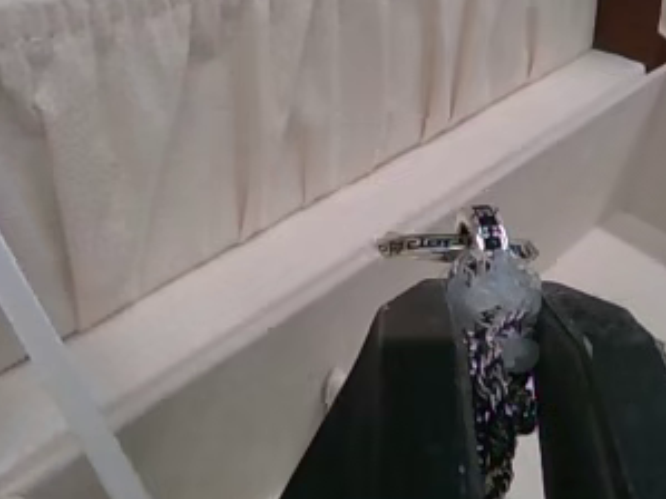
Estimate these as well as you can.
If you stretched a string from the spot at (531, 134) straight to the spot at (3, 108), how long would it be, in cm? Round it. 14 centimeters
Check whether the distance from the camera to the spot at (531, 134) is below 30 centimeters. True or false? true
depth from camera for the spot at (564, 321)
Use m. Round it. 0.08 meters
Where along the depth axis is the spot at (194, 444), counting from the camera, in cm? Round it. 16 centimeters
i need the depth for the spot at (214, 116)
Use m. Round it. 0.17 meters
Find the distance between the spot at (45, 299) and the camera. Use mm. 153 millimeters
